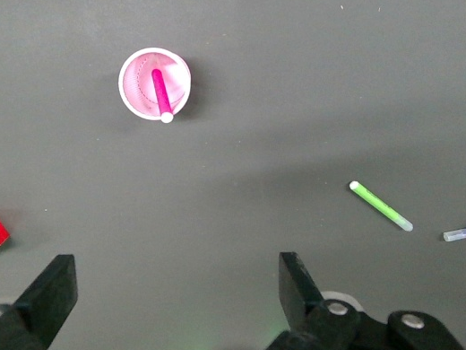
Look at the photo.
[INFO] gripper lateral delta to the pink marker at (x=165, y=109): 1.4 inches to the left
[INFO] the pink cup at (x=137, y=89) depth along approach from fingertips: 14.2 inches
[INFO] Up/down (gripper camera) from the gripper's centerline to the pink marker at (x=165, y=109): Up
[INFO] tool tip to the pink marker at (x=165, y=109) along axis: 10.9 inches
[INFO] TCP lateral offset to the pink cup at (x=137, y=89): 3.3 inches to the left
